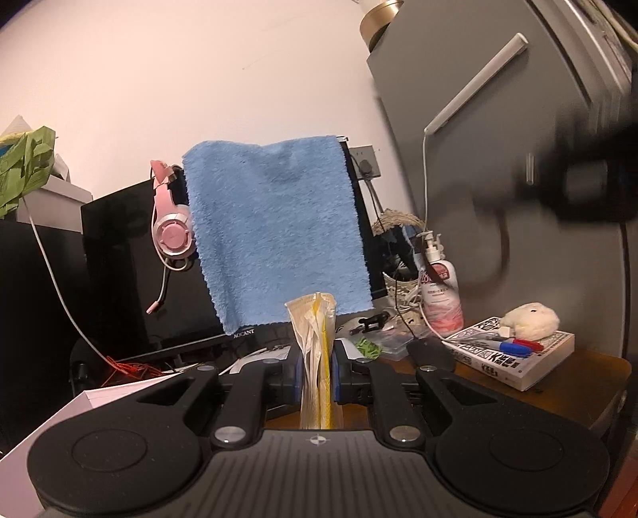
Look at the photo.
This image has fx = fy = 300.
<question>Which is closer to where the photo was taken from, the surface at x=82, y=191 or the surface at x=546, y=118?</question>
<answer>surface at x=546, y=118</answer>
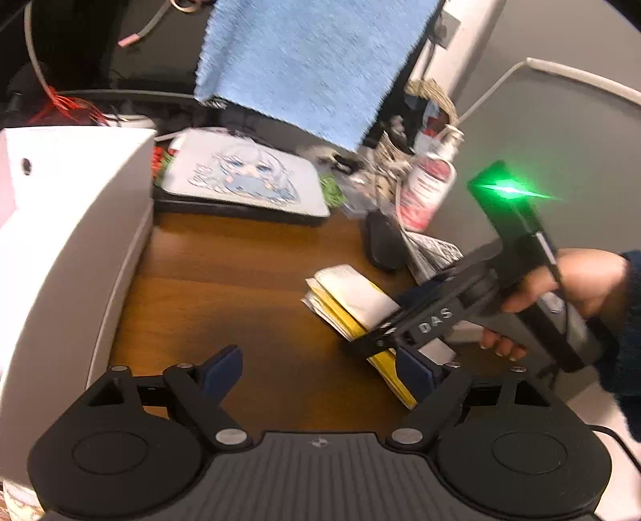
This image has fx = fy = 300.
<question>Which is closer to where the photo was taken from, the surface at x=100, y=226 or the surface at x=361, y=34?</question>
<answer>surface at x=100, y=226</answer>
